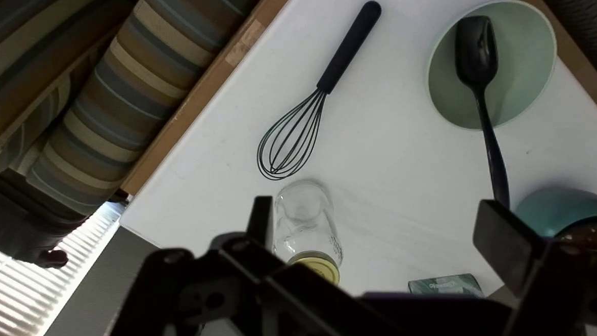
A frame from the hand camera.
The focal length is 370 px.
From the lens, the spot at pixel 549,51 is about 42.8 cm away.
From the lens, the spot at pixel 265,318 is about 9.6 cm away.
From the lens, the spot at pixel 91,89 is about 56.9 cm away.
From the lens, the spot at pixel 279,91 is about 51.6 cm away.
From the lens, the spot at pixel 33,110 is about 52.9 cm away.
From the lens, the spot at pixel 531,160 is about 57.2 cm away.
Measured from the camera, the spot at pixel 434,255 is 64.7 cm away.
